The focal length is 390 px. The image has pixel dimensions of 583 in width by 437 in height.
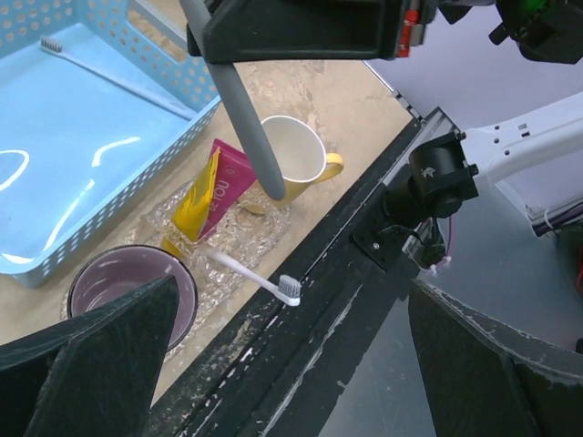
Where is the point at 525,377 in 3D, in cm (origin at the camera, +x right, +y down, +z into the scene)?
(4.0, 2.8, 6.5)

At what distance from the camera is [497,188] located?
2.415ft

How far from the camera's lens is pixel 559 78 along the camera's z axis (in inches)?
23.85

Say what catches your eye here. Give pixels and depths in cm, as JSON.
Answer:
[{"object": "white toothbrush", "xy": [252, 277], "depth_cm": 32.0}]

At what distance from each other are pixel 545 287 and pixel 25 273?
0.751m

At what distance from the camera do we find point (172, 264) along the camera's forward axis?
1.060 ft

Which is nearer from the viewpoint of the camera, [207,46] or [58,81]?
[207,46]

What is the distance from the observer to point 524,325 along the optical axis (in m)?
0.603

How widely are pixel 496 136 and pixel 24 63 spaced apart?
0.521 meters

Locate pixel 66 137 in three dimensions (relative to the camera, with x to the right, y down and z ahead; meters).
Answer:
(-0.231, -0.083, 0.415)

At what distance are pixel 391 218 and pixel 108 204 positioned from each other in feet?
1.203

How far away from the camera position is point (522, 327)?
0.600 m

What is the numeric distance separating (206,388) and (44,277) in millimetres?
173

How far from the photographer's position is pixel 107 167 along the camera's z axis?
42.1cm

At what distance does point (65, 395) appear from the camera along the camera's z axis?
8.2cm

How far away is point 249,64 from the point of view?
1.908 ft

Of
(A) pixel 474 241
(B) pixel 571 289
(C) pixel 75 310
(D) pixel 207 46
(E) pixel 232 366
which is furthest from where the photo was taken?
(B) pixel 571 289
